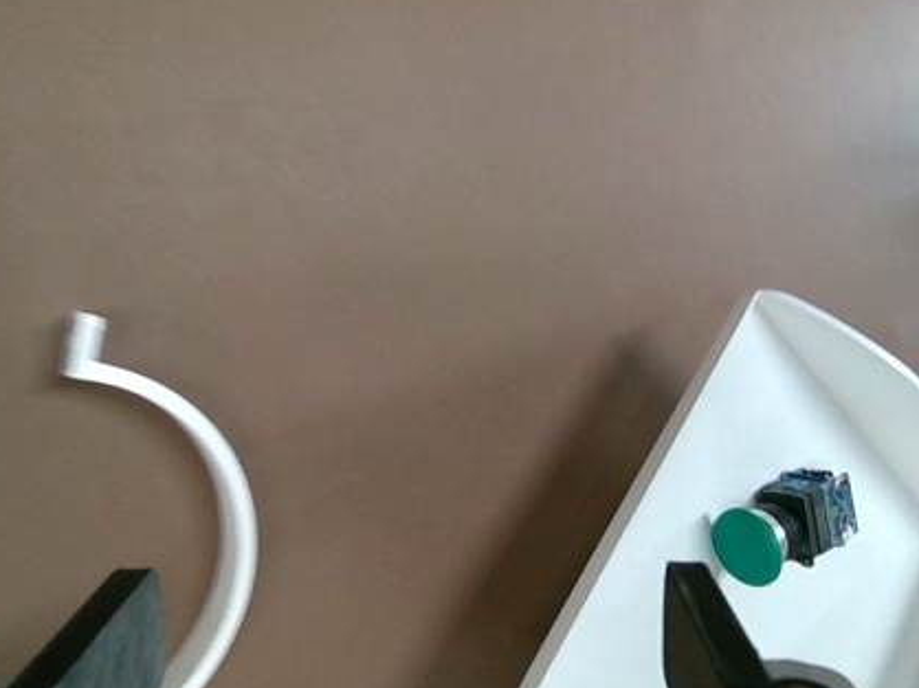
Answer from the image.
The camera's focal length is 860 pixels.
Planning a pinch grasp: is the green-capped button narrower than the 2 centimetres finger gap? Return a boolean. False
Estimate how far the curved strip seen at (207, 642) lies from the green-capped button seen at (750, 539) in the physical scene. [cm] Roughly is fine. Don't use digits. Twenty-five centimetres
